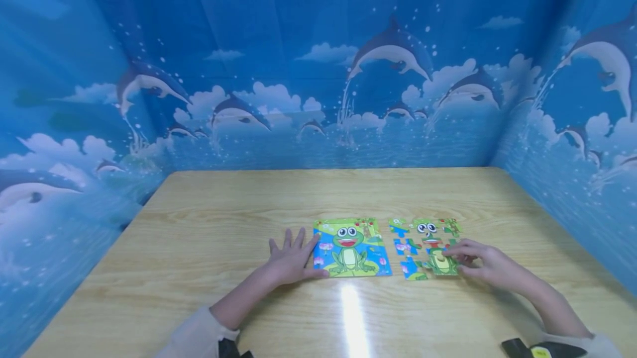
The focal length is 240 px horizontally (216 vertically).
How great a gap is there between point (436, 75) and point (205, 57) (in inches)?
20.91

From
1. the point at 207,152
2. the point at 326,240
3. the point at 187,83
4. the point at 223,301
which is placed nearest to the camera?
the point at 223,301

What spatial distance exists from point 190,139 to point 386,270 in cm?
62.0

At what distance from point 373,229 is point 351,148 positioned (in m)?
0.262

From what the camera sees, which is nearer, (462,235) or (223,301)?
(223,301)

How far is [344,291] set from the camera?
16.63 inches

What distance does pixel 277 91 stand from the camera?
1.865 ft

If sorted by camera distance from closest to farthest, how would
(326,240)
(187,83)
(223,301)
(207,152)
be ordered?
(223,301), (326,240), (187,83), (207,152)

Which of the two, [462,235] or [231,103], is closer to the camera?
[462,235]

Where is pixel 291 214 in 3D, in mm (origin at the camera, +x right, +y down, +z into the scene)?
(-66, 95, 576)

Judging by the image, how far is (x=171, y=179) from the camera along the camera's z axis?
2.255ft

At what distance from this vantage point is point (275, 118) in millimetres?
608

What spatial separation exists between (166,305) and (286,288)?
20.9 cm

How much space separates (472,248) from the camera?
414 millimetres

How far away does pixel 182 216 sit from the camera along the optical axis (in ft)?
1.887

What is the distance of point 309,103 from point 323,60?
0.355 ft

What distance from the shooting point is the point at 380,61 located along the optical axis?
53.0cm

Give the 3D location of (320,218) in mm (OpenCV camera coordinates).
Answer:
(4, 103, 564)

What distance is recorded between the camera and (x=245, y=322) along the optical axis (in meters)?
0.387

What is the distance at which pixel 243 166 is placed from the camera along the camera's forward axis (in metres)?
0.715

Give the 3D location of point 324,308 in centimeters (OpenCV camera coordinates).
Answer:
(0.9, 24.3, 40.1)

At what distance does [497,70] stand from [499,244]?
1.432ft

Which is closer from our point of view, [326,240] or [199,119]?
[326,240]
